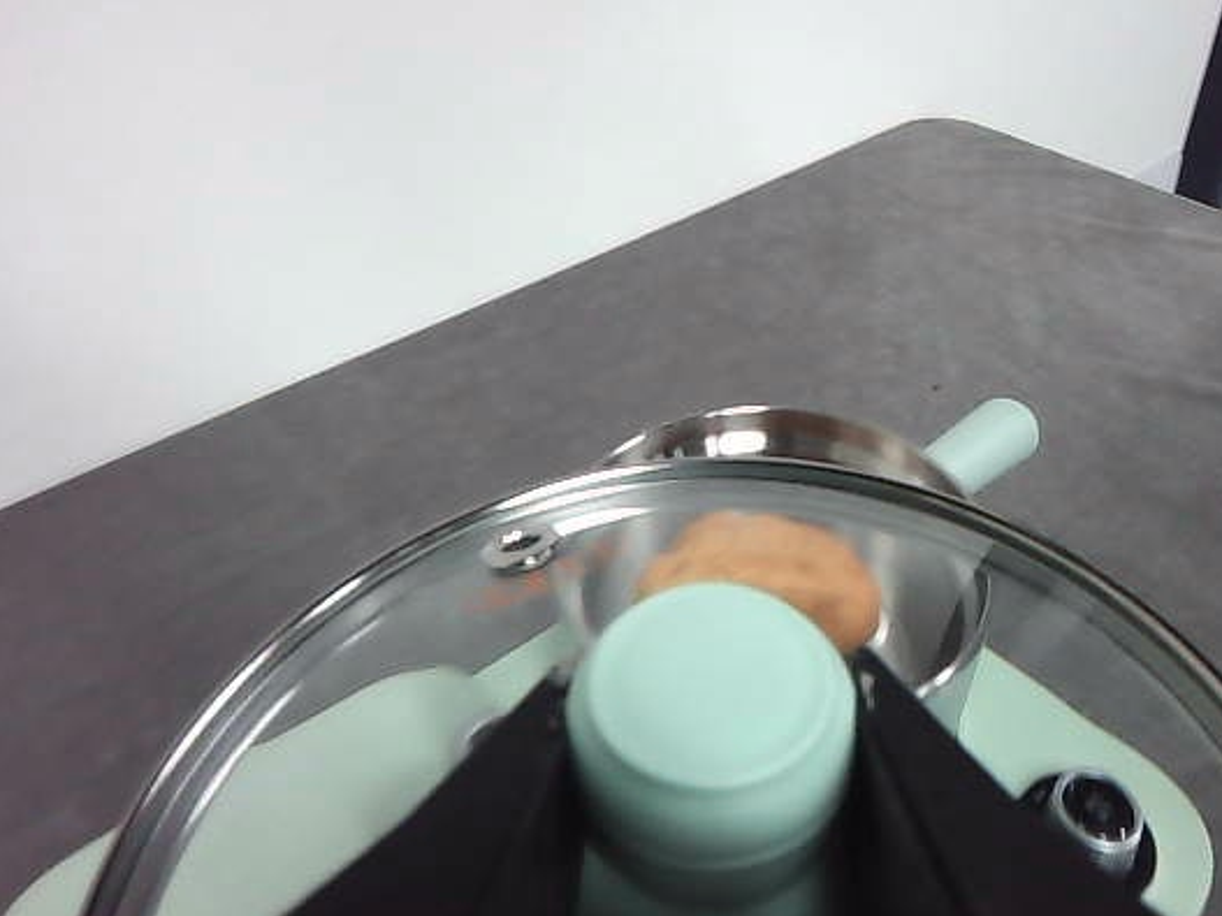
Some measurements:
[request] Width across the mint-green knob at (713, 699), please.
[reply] 2.8 centimetres
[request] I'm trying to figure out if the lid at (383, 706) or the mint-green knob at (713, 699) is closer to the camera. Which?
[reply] the mint-green knob
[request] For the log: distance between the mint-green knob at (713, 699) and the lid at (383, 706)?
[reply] 8.0 centimetres
